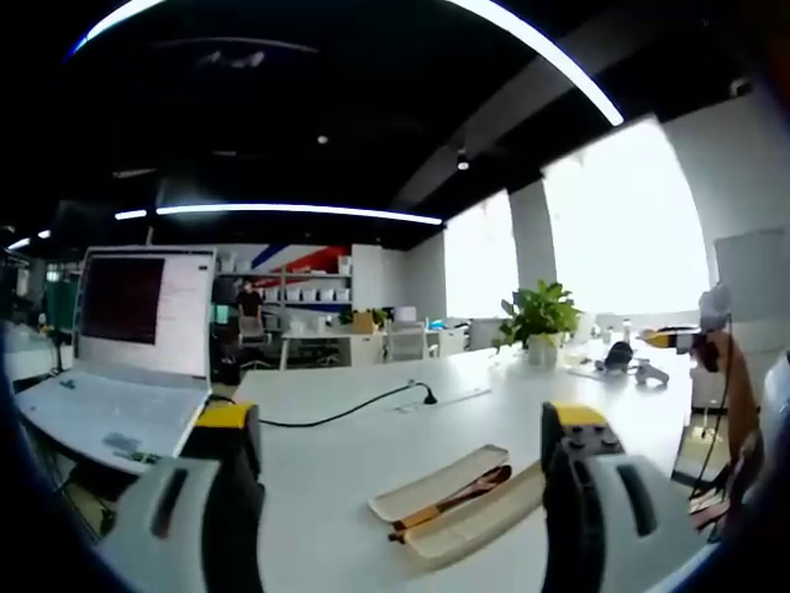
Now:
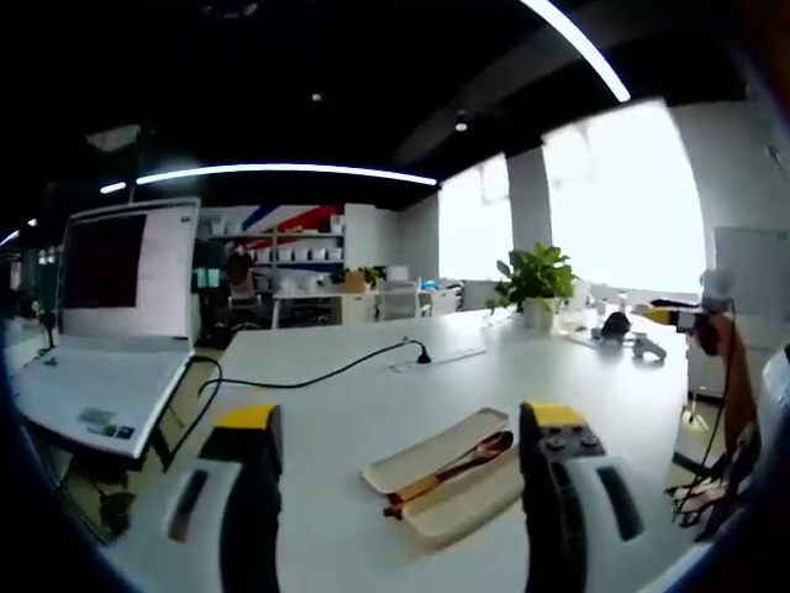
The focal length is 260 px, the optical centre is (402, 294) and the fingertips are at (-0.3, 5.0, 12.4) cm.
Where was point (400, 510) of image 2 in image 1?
[403, 536]
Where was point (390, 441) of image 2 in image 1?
[396, 476]
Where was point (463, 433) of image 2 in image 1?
[465, 467]
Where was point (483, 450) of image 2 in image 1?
[482, 483]
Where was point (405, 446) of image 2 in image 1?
[409, 480]
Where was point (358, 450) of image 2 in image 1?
[365, 484]
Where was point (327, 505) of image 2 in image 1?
[336, 532]
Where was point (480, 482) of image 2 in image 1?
[479, 511]
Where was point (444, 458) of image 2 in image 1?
[446, 491]
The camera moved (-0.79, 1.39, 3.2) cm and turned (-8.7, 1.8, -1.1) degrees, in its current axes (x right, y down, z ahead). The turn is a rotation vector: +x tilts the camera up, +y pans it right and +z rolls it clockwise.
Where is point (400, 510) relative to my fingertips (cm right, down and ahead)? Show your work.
In image 1: (403, 536)
Lens distortion: too large to triangulate
Depth ≈ 18.6 cm
Right of the camera ≈ -0.2 cm
Down from the camera ≈ 20.9 cm
From the fingertips = (right, down, depth) - fingertips = (-0.2, 20.9, 18.6) - (-0.3, 5.0, 12.4) = (0.1, 15.9, 6.2) cm
Between the fingers? no
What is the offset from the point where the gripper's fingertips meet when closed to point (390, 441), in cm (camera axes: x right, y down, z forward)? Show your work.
In image 1: (396, 476)
Lens distortion: too large to triangulate
Depth ≈ 31.3 cm
Right of the camera ≈ -1.6 cm
Down from the camera ≈ 20.1 cm
From the fingertips = (right, down, depth) - fingertips = (-1.6, 20.1, 31.3) - (-0.3, 5.0, 12.4) = (-1.3, 15.1, 18.9) cm
Between the fingers? no
